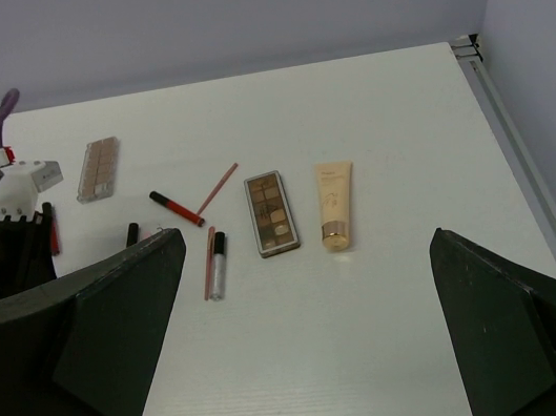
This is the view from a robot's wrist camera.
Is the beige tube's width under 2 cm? no
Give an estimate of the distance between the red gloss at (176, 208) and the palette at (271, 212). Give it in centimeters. 13.9
